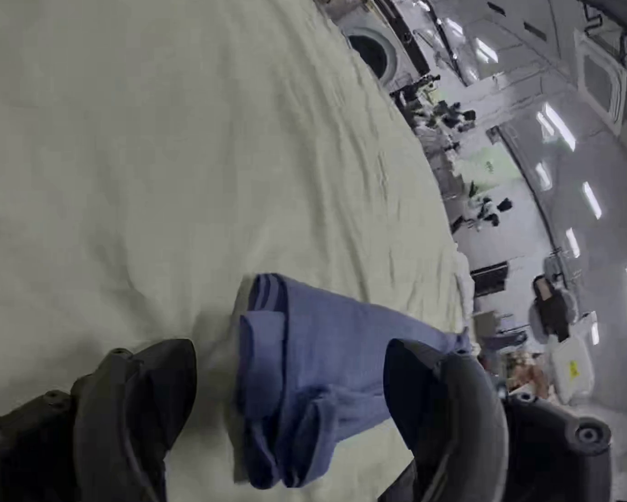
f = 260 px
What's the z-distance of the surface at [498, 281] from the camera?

Roughly 5.34 m.

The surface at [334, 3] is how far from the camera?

Roughly 0.91 m.

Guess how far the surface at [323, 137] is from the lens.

Roughly 0.24 m.

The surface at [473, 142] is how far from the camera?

Roughly 5.79 m.

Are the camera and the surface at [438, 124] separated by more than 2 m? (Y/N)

Y.

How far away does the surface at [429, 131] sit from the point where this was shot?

Roughly 4.12 m.

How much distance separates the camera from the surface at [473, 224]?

Roughly 3.91 m.

